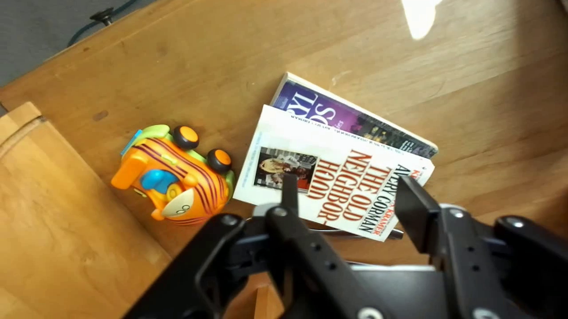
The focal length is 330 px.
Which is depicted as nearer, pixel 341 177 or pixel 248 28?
pixel 248 28

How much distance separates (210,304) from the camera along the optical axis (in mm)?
83

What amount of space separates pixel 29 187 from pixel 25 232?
44mm

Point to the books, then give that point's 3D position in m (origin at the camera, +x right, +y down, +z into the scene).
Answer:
(335, 153), at (0.047, -0.007, 0.315)

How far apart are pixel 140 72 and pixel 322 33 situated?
0.183m

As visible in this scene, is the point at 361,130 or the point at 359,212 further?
the point at 359,212

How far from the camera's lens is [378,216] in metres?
0.352

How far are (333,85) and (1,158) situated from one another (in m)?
0.318

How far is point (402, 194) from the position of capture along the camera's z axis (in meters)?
0.157

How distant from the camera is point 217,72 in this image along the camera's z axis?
1.059ft

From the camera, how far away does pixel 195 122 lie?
0.351 meters

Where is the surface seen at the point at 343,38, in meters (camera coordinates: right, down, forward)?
(0.053, -0.114, 0.303)

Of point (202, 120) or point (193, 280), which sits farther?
point (202, 120)

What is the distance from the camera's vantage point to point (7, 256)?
0.908ft

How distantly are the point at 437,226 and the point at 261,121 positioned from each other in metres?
0.209

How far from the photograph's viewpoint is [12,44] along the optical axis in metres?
0.951

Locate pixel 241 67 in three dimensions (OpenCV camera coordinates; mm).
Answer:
(-44, -91, 319)

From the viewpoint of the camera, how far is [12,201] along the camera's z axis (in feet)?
0.966
